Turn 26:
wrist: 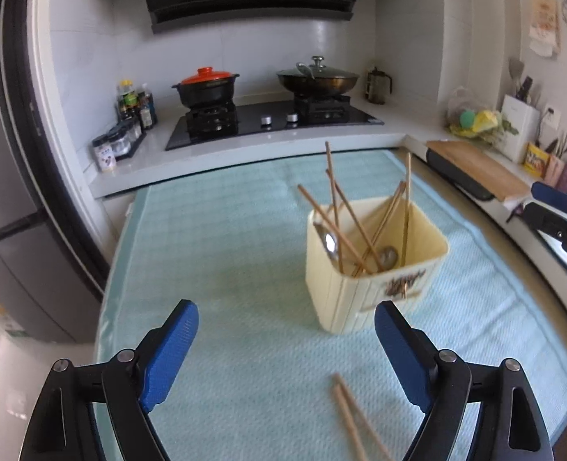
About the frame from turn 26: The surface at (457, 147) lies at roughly 63.0 cm from the camera.
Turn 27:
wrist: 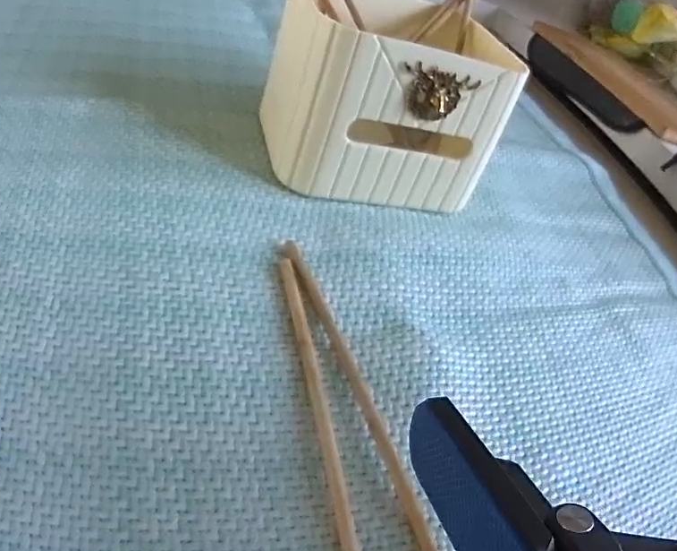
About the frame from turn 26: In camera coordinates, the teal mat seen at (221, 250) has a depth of 45.2 cm.
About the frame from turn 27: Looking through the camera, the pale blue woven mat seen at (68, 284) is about 26.3 cm away.
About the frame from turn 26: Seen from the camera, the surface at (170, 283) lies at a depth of 39.4 cm.
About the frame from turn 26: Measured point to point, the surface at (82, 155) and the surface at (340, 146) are 79.0 cm apart.
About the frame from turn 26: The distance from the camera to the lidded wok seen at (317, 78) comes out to 73.7 cm.
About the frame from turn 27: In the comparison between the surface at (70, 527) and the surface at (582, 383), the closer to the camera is the surface at (70, 527).
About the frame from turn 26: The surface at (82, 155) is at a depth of 55.1 cm.
